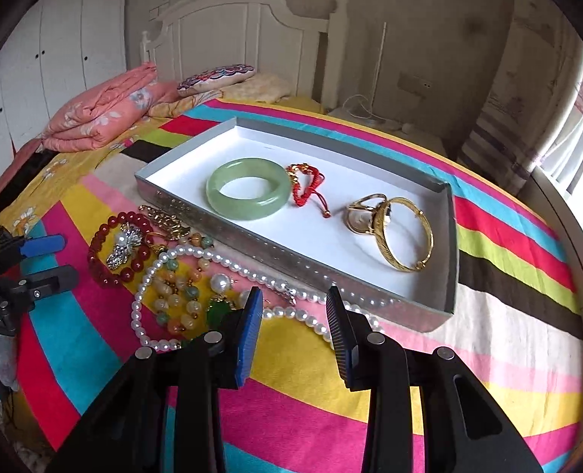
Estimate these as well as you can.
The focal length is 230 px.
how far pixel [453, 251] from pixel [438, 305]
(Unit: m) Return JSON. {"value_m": 0.047}
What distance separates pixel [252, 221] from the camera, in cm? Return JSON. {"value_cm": 19.5}
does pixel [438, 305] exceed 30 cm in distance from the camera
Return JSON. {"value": false}
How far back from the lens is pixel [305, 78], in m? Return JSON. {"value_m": 0.934}
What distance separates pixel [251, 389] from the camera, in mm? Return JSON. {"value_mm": 110}
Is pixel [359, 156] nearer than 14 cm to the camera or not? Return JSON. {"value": false}
